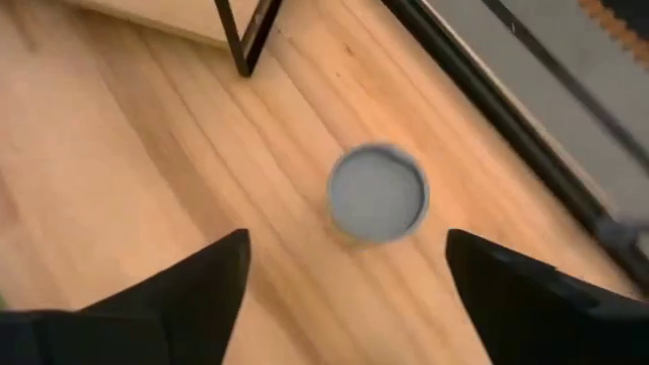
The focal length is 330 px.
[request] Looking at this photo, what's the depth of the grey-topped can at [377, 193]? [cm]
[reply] 21.1 cm.
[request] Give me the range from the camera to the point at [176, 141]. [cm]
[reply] 29.4 cm.
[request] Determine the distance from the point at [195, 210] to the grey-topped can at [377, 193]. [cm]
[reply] 16.0 cm.
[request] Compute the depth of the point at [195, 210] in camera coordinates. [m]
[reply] 0.281 m.
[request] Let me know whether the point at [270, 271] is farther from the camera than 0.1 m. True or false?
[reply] True.
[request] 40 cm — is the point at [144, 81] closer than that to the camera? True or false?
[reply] True.
